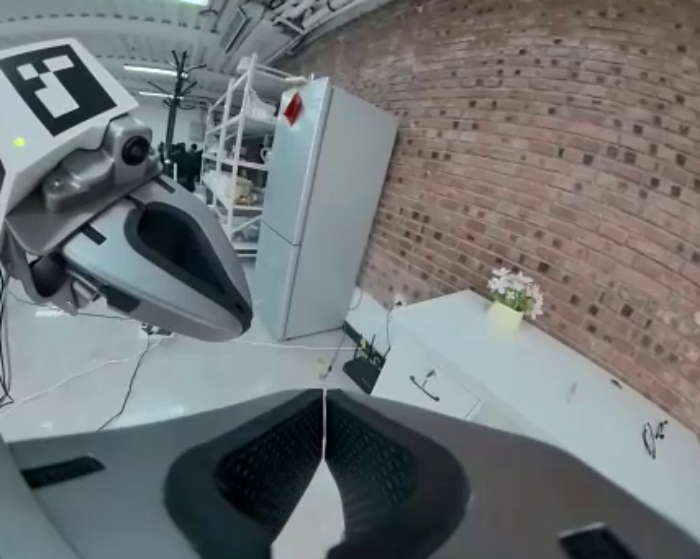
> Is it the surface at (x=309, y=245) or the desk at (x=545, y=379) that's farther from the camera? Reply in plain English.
The surface at (x=309, y=245) is the more distant one.
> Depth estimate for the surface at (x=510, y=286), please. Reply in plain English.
Somewhere near 85.2 cm.
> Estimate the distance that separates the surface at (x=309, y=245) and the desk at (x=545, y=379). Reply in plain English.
approx 122.9 cm
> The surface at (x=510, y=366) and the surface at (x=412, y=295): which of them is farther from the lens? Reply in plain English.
It's the surface at (x=412, y=295).
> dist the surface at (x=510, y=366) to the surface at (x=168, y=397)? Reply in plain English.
~143.5 cm
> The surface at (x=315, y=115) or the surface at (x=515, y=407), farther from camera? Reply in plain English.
The surface at (x=315, y=115), by depth.
